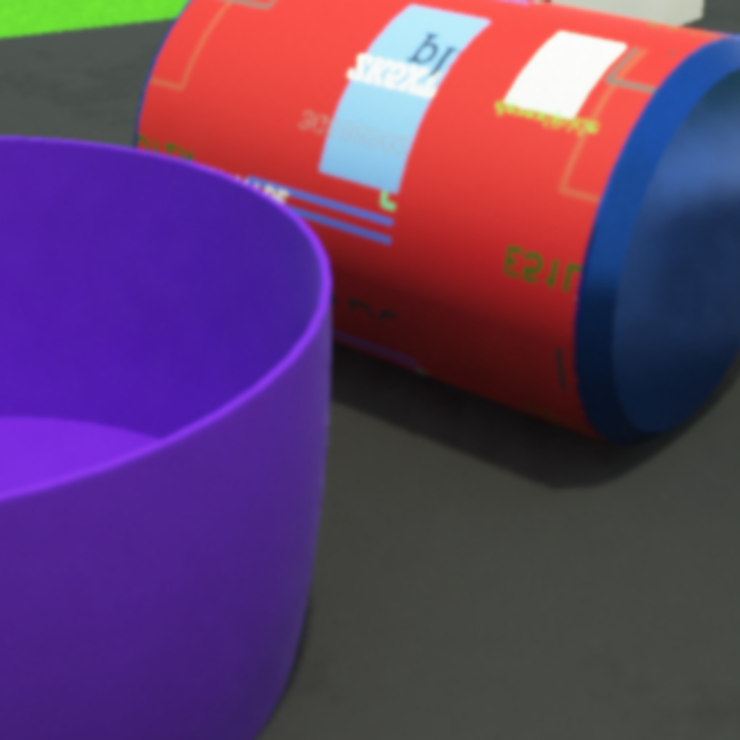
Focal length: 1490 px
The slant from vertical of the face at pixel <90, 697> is 4°.
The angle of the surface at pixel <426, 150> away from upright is 32°.
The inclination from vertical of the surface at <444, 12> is 77°.
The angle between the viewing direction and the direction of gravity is 62°.
